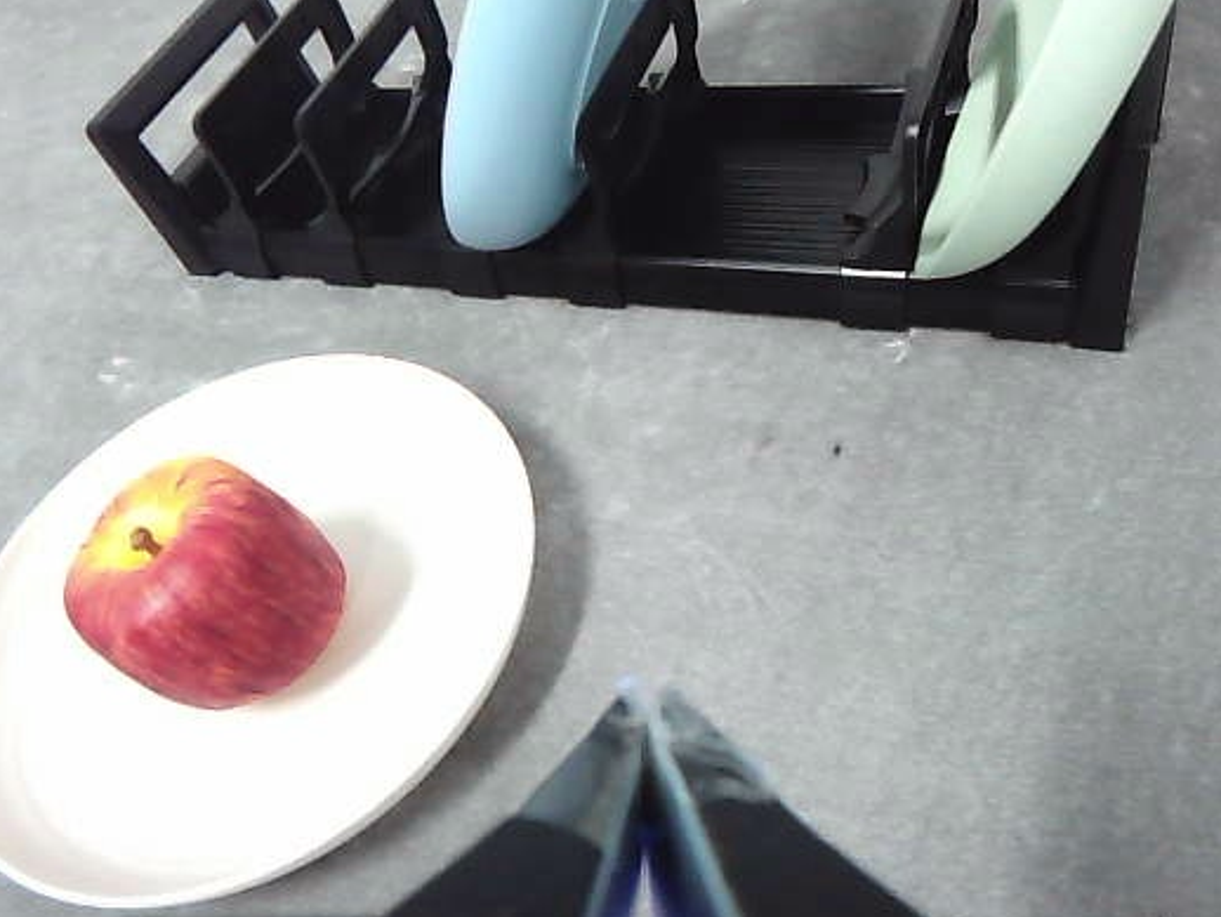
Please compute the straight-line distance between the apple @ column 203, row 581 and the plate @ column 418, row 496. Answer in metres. 0.091
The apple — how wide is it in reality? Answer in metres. 0.075
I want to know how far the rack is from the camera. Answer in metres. 0.425
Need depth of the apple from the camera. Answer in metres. 0.290
